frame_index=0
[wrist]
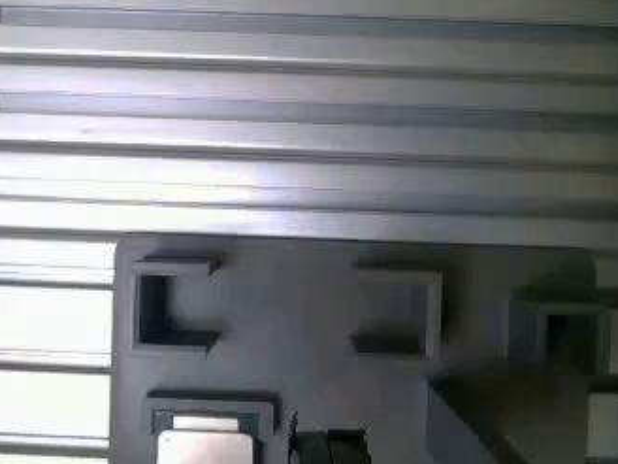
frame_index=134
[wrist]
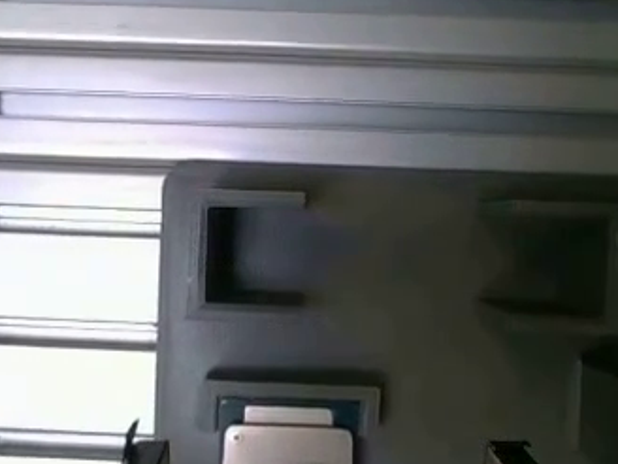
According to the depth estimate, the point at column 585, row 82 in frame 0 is 343 millimetres from the camera.
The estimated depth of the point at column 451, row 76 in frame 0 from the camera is 343 millimetres.
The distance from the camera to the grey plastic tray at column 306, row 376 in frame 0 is 338 millimetres.
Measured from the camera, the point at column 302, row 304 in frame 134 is 253 millimetres away.
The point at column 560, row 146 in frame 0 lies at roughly 344 millimetres from the camera.
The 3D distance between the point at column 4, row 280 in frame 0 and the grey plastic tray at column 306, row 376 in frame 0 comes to 147 millimetres.
